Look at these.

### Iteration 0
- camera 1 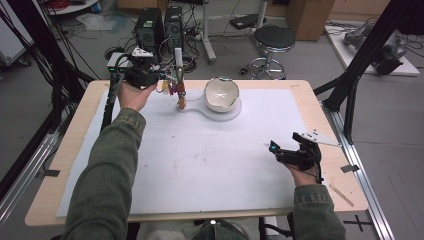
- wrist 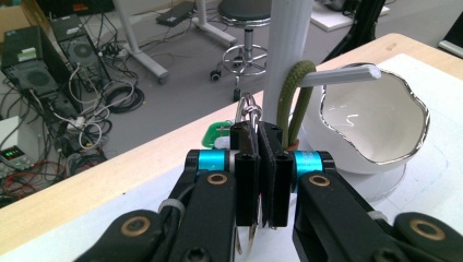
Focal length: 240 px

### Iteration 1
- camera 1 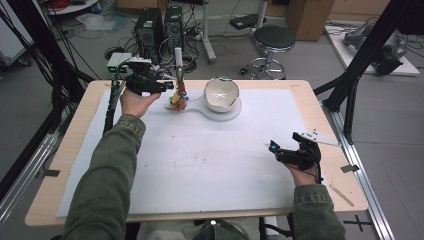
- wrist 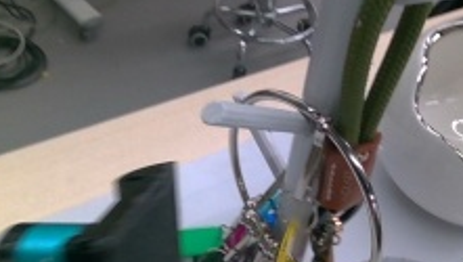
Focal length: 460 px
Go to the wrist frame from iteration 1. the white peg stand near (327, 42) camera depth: 13.9 cm.
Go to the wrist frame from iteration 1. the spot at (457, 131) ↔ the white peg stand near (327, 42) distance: 22.9 cm.
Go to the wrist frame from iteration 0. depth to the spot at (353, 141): 33.5 cm.
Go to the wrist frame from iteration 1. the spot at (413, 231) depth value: 27.5 cm.
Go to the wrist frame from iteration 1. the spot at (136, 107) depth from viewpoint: 130.0 cm.
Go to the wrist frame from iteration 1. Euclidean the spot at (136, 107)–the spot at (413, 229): 109.6 cm.
